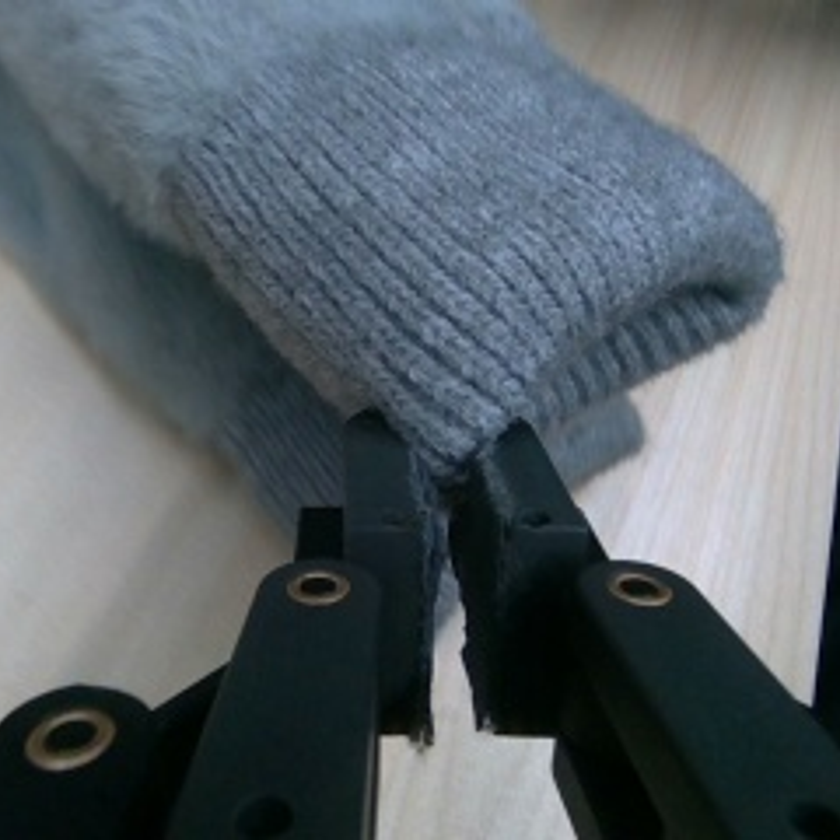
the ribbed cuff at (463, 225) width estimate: 8.5 centimetres
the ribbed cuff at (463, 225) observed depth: 10.7 centimetres
